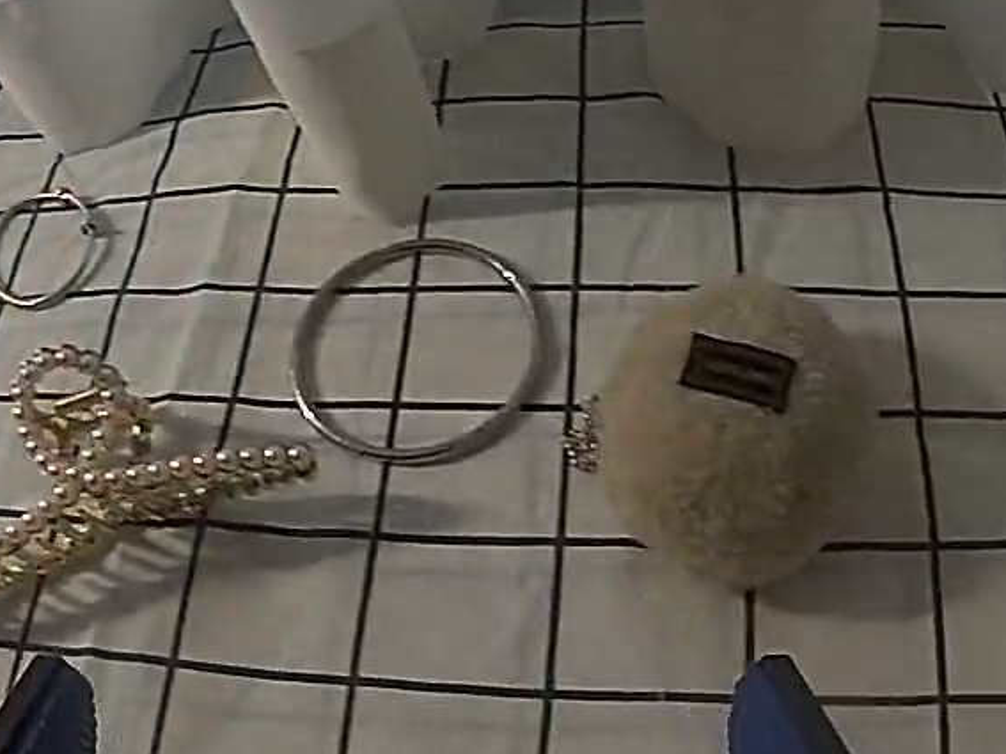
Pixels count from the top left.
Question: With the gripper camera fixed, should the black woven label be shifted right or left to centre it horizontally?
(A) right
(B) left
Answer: (B) left

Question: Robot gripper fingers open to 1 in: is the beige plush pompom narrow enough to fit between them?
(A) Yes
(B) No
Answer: (B) No

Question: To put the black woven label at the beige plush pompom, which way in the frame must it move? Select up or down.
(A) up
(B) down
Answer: (B) down

